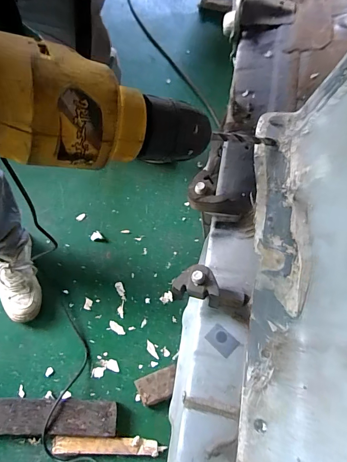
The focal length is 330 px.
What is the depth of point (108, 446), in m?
0.773
